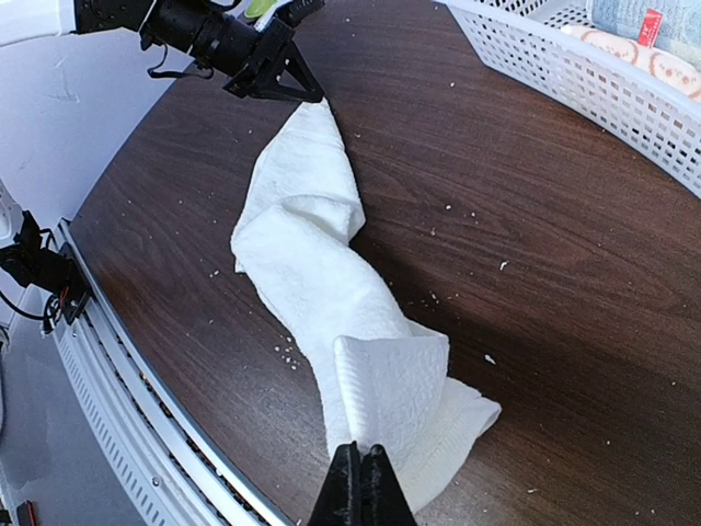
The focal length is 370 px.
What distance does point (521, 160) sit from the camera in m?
0.281

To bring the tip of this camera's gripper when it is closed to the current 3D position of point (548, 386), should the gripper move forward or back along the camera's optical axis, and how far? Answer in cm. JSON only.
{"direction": "forward", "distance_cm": 11.7}

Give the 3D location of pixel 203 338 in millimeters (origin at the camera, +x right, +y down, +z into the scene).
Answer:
(-147, 74, 331)

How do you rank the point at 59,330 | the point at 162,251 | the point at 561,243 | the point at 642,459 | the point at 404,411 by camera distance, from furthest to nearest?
the point at 59,330 → the point at 162,251 → the point at 561,243 → the point at 642,459 → the point at 404,411

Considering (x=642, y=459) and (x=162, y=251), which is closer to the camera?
(x=642, y=459)

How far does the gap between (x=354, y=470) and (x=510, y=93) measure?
1.147 feet

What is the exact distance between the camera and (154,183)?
1.599 ft

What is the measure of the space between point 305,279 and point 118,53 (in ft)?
2.228

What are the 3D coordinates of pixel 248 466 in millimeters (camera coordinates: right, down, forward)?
(-88, 167, 261)

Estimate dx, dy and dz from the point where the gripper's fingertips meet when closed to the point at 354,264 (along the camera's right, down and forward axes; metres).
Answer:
(-0.003, -0.052, 0.141)

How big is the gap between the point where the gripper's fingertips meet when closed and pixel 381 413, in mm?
14

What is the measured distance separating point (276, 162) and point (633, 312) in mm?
342

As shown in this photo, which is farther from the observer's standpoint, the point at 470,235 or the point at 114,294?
the point at 114,294

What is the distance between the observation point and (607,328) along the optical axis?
207 mm

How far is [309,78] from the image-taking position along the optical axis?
37.1 cm

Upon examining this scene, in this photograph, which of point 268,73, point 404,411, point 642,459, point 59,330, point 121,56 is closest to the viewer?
point 404,411

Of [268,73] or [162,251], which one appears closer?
[268,73]

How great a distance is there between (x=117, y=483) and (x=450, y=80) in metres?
0.562

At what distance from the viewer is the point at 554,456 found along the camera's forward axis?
0.189m

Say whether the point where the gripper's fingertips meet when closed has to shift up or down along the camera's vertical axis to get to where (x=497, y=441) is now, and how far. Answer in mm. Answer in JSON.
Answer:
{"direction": "down", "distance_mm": 61}

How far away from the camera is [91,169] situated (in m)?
0.615

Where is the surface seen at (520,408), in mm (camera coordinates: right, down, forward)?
(106, 95, 211)

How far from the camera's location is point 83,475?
0.316m

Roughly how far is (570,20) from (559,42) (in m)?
0.218

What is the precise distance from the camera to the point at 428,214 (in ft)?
0.966

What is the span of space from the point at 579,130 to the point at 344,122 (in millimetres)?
236

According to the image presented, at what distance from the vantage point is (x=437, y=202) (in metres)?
0.296
